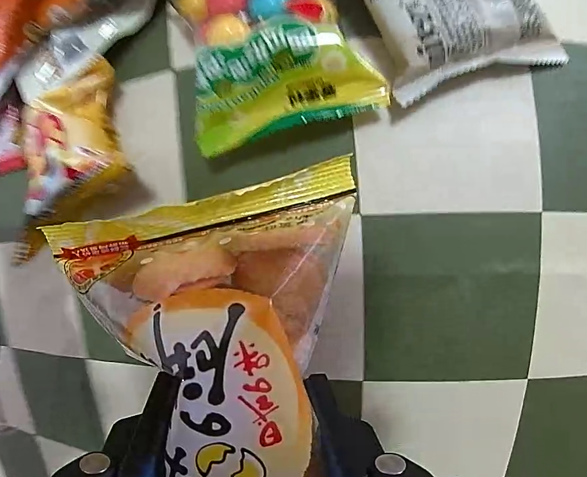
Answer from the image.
In this image, the depth of the spot at (x=127, y=360) is roughly 18.0 cm.
As far as I can tell, the spot at (x=490, y=171) is 13.2 cm from the camera.
In camera coordinates, the spot at (x=170, y=183) has a depth of 16.3 cm.
The depth of the spot at (x=232, y=175) is 15.6 cm.
The spot at (x=555, y=360) has a depth from the camera of 13.2 cm.
